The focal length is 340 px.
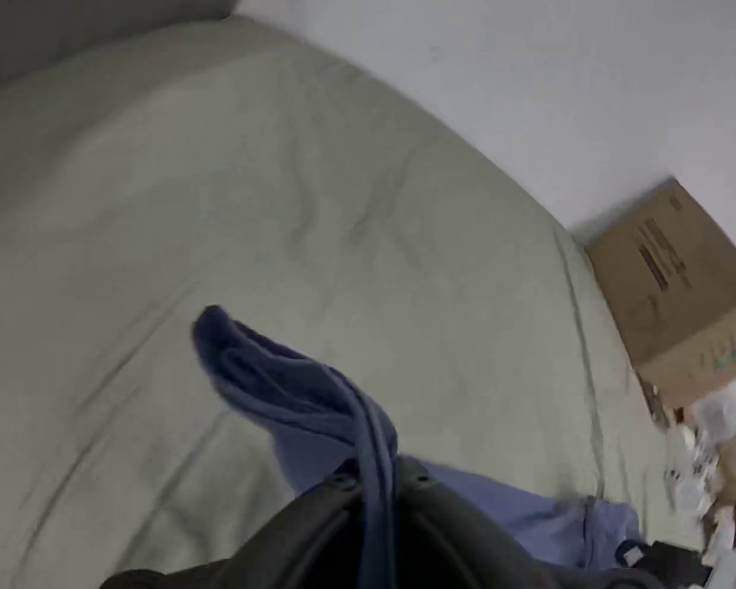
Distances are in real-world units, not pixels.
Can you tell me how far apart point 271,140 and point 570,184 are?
104.1cm

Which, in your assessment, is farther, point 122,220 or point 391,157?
point 391,157

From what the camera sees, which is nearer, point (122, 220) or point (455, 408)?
point (122, 220)

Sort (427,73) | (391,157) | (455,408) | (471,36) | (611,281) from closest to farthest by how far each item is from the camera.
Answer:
(455,408)
(391,157)
(471,36)
(427,73)
(611,281)

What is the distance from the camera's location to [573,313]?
694mm

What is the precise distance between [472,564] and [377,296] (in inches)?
12.94

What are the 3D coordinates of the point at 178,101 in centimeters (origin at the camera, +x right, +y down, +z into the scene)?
(-28.2, -29.1, 40.6)

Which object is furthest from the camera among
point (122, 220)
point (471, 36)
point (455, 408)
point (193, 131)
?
point (471, 36)

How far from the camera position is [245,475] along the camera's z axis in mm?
202

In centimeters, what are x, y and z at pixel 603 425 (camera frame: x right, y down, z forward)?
(43.0, 23.2, 48.8)

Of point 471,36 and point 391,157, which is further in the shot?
point 471,36

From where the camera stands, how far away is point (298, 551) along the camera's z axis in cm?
5.9

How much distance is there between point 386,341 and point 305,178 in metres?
0.248

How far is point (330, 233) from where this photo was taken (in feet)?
1.308

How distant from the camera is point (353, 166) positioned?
526 millimetres

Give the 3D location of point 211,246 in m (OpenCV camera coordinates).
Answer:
(-0.148, -0.047, 0.299)

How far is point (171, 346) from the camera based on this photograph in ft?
0.748

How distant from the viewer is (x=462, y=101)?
909 mm

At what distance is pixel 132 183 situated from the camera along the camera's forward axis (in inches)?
11.34

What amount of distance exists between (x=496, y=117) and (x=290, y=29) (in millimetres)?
679

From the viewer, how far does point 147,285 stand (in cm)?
24.3

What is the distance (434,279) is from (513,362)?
0.163 metres

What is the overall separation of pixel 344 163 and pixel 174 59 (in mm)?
411
